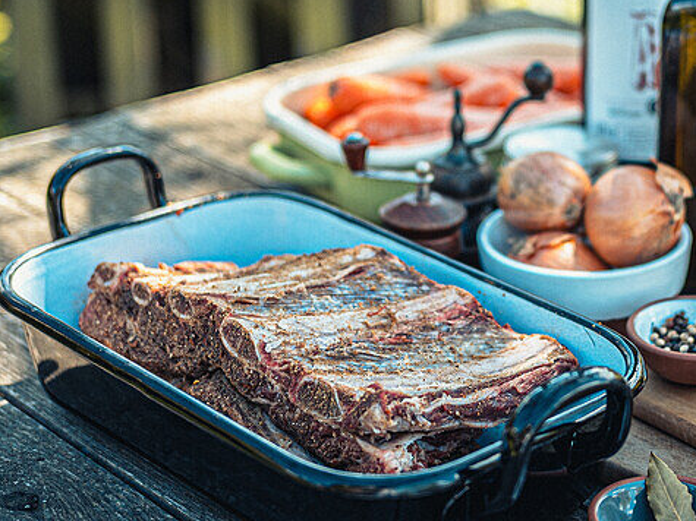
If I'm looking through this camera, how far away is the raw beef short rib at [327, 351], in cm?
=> 102.2
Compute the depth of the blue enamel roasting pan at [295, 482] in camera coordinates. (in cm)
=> 93.3
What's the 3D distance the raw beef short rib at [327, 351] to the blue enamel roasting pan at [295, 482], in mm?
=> 104
